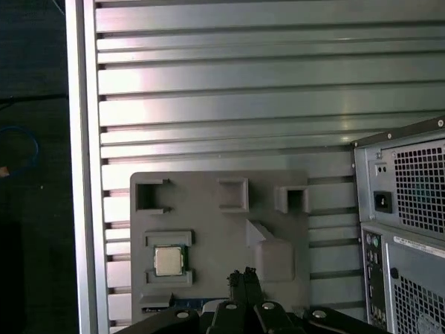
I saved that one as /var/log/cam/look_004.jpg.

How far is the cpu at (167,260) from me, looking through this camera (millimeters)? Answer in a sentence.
The depth is 343 millimeters.
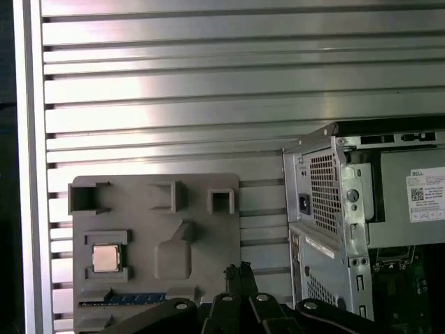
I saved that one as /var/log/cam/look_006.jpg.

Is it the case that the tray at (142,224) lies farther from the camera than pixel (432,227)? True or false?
True.
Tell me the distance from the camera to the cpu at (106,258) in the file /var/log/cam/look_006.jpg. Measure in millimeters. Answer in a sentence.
The depth is 345 millimeters.
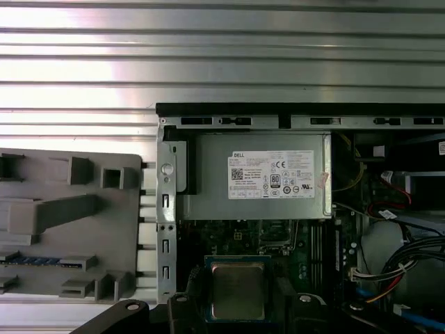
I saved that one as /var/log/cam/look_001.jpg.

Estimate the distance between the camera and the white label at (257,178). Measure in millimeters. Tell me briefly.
248 millimeters.
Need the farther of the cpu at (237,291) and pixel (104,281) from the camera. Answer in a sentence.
Pixel (104,281) is the more distant one.
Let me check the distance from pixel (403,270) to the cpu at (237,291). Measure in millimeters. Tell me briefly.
approx 280 millimeters
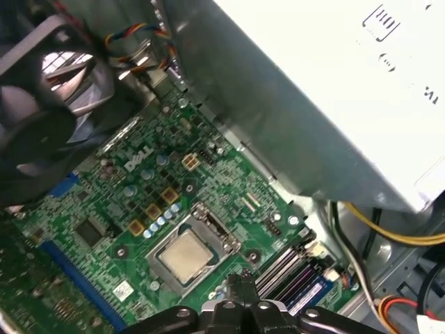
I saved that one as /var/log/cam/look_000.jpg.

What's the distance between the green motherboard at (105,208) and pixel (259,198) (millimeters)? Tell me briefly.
Around 126 millimeters, point to point.
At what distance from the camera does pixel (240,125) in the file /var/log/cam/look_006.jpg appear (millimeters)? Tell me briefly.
379 millimeters.
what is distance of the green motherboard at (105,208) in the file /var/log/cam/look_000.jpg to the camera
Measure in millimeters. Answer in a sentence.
I'd estimate 224 millimeters.
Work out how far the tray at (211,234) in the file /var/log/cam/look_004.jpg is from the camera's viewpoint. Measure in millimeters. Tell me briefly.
Around 358 millimeters.
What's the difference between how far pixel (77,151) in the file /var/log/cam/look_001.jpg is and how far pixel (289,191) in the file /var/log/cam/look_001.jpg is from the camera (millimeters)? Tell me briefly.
Close to 151 millimeters.
